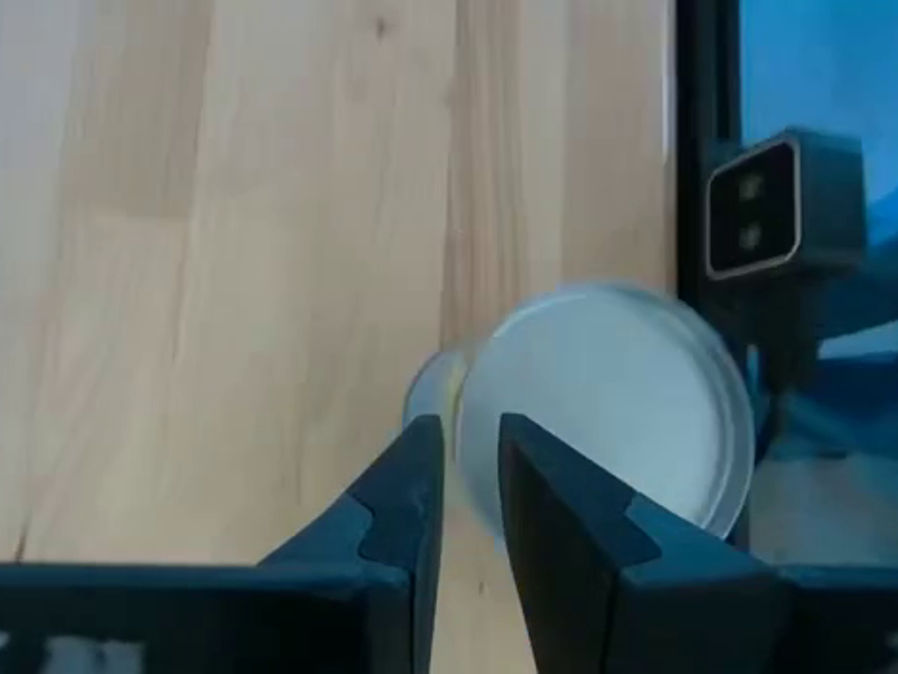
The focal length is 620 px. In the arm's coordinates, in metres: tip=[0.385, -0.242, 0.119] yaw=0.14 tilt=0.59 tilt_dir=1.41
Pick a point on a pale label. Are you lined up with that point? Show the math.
Pale label: at (604, 410)
Going straight down, the gripper lands at: (443, 447)
Error right in the image: about 0.036 m
Error up in the image: about 0.008 m
Image right, in the arm's axes = (cos(yaw), sin(yaw)) = (cos(0.14), sin(0.14)) = (0.990, 0.140)
Image up, in the arm's axes = (-sin(yaw), cos(yaw)) = (-0.140, 0.990)
Move = error right * image right + error up * image up = 0.036 * (0.990, 0.140) + 0.008 * (-0.140, 0.990) = (0.035, 0.013) m
New position = tip + move = (0.385, -0.242) + (0.035, 0.013) = (0.420, -0.229) m
Distance to move = sqrt(0.035^2 + 0.013^2) = 0.037 m
Lined up (within 0.02 m)? 0.037 >= 0.02, so no
